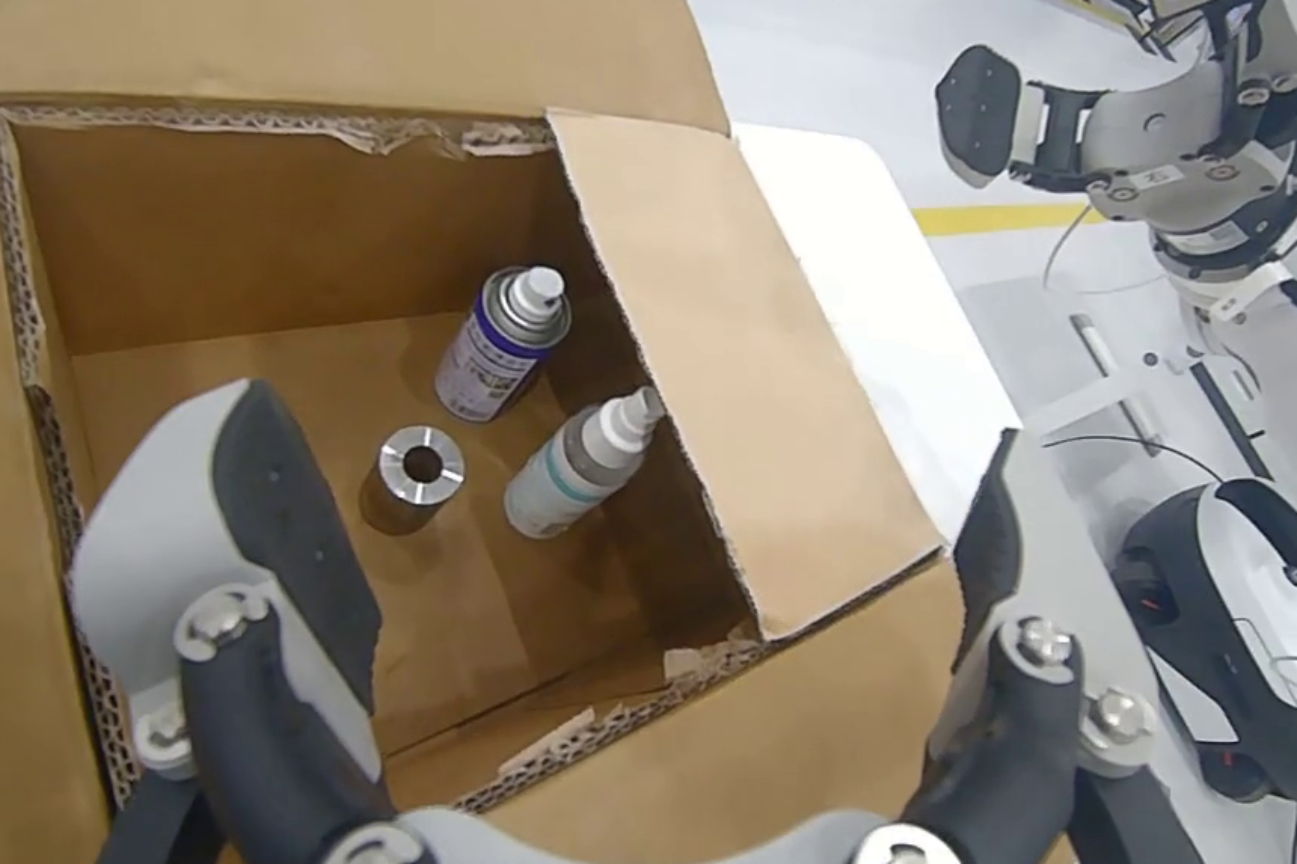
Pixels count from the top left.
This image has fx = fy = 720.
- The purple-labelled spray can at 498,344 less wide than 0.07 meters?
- yes
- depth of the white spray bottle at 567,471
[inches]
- 12.9 inches
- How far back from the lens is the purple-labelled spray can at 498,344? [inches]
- 13.2 inches
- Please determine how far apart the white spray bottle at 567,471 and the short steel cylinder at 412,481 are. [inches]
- 2.8 inches
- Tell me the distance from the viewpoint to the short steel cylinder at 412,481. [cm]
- 32.3 centimeters
